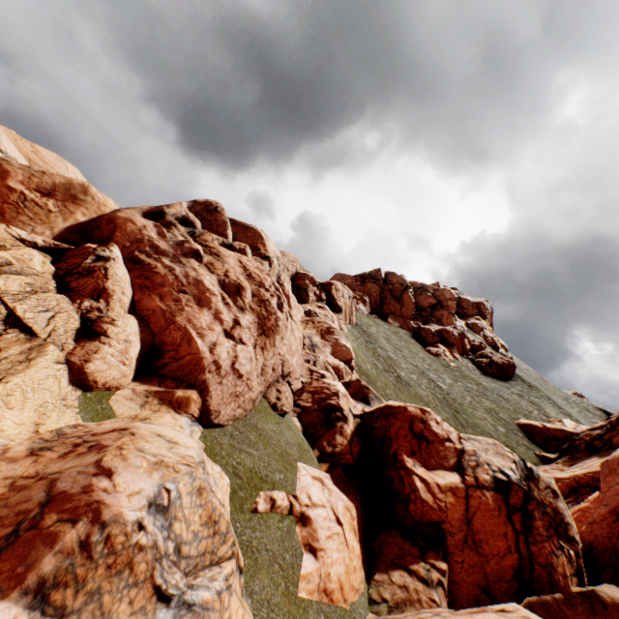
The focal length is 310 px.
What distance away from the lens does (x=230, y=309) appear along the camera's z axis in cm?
1162

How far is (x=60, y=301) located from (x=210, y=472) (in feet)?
21.1

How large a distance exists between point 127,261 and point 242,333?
4.74m

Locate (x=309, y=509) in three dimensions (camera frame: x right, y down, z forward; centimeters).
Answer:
(1, 599, 929)

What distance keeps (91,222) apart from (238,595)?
1228 centimetres

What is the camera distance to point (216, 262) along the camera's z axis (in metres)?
12.8

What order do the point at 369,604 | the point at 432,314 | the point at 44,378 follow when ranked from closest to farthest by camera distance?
the point at 44,378 < the point at 369,604 < the point at 432,314

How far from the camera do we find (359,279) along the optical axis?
2650 inches

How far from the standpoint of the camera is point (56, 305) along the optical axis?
8.24m

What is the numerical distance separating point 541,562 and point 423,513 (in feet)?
16.1

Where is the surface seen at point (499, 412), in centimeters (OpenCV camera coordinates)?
(2596, 1407, 4228)

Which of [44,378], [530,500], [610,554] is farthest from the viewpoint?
[610,554]

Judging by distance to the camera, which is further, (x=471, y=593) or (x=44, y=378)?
(x=471, y=593)

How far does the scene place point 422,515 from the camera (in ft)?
35.9

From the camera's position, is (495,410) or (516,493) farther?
(495,410)

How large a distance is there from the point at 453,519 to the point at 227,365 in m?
9.74

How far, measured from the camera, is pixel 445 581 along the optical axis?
9664mm

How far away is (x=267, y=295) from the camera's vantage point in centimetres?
1341

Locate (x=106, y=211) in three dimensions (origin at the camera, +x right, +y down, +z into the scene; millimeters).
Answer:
(-7856, -3806, 12000)

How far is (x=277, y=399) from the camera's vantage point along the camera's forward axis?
12.9 meters

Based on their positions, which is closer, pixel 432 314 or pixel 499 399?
pixel 499 399

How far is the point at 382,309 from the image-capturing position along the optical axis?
6384 centimetres

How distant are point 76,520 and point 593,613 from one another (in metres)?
14.0
